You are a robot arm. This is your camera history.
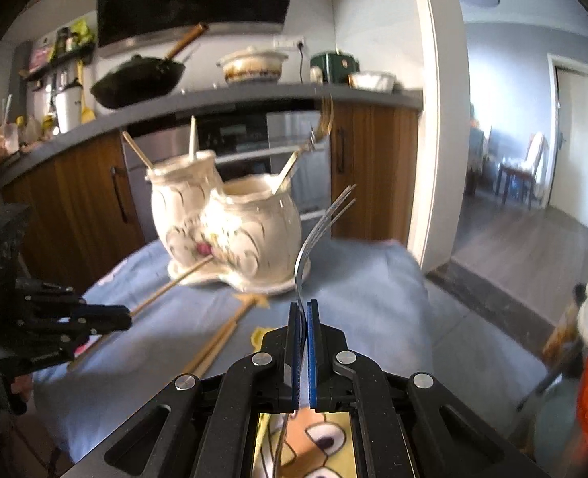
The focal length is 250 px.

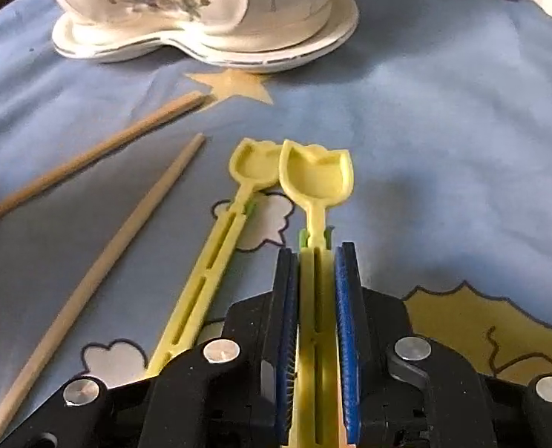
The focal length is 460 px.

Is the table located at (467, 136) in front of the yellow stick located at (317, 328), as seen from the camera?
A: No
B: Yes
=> A: No
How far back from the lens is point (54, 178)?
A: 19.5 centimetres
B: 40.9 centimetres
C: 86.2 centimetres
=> A: 19.5 centimetres
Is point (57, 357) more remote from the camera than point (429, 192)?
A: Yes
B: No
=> B: No
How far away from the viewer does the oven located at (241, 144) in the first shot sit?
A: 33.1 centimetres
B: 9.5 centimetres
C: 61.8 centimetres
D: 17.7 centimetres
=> C: 61.8 centimetres
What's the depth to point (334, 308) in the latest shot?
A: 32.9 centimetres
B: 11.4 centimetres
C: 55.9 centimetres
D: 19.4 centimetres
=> B: 11.4 centimetres
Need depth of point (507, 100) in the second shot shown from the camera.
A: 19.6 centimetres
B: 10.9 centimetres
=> A: 19.6 centimetres
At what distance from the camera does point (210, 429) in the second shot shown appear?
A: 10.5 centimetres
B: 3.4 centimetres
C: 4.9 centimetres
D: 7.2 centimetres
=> D: 7.2 centimetres
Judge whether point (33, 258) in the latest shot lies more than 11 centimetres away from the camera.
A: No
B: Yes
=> B: Yes
